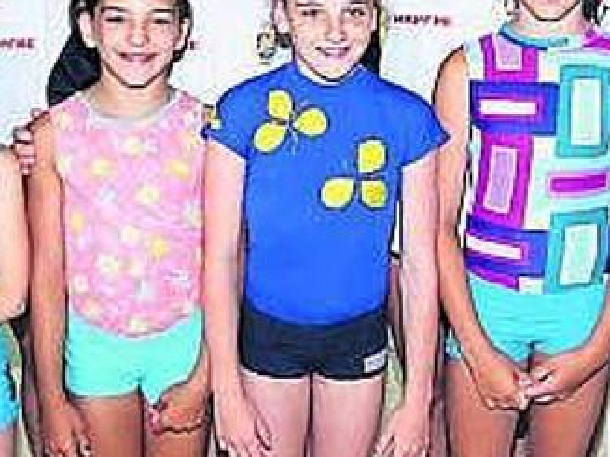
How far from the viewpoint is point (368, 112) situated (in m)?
2.39

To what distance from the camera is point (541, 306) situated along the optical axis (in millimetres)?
2466

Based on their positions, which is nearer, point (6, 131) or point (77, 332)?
point (77, 332)

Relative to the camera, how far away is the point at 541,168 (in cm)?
242

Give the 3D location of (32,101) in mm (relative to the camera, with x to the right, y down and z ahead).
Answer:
(-576, -268, 3028)

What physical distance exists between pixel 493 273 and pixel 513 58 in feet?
1.21

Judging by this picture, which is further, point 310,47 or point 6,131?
point 6,131

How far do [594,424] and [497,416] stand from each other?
0.18m

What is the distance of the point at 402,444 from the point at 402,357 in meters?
0.27

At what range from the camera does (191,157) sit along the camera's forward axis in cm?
244

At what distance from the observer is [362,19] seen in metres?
2.39

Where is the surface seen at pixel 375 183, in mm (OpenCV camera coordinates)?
(119, -75, 2401)

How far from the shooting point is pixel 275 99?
2.40 meters

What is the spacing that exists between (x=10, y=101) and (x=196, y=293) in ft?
2.62

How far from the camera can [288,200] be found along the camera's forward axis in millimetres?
2396

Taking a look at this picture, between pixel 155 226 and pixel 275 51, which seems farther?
pixel 275 51

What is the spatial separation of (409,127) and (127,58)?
0.48 meters

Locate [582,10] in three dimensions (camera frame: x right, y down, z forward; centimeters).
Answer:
(51, -40, 264)

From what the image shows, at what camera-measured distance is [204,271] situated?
7.96 feet

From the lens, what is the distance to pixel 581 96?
239 cm

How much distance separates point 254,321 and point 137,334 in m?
0.20
